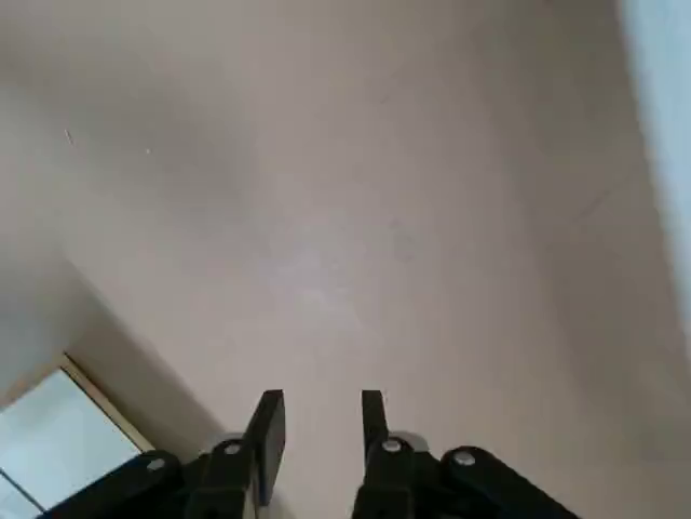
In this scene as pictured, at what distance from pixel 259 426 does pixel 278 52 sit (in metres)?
0.229

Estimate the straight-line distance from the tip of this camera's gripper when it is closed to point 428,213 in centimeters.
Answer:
16.3

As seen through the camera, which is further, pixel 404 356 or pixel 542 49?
pixel 404 356

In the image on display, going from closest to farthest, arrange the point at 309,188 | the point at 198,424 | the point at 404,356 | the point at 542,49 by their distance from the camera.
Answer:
the point at 542,49, the point at 309,188, the point at 404,356, the point at 198,424

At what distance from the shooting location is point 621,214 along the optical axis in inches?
9.63

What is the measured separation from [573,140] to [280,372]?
0.292 metres

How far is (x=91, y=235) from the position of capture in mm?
375

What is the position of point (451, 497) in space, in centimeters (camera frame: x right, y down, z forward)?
(2.4, 5.5, 9.6)

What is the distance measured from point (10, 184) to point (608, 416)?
1.755 ft

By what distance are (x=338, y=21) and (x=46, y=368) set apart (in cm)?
49.0

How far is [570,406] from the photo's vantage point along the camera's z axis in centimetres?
30.8

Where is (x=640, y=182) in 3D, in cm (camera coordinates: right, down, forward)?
(16.6, -4.5, 23.4)

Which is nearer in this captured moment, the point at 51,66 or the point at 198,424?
the point at 51,66

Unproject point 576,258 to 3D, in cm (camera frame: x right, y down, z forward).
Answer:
(14.5, -0.2, 26.3)

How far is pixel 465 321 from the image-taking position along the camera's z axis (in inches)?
11.99

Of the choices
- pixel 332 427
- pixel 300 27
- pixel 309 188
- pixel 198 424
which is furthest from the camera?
pixel 198 424

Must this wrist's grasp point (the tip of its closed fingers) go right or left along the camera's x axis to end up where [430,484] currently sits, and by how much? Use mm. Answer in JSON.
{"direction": "right", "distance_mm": 29}

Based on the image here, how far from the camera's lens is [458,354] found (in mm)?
318

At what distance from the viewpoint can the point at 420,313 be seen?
0.312 m

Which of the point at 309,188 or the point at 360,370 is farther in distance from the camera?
the point at 360,370

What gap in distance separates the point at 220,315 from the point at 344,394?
0.130 m

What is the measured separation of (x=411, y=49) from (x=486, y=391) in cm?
25.0

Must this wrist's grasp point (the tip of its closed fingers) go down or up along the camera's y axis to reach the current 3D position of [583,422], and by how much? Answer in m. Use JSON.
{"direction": "down", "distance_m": 0.066}

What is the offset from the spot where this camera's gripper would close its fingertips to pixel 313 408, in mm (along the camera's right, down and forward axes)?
(-22, 81, 229)

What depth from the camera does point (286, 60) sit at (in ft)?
0.865

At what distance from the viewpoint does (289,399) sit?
0.389 meters

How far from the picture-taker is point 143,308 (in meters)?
0.395
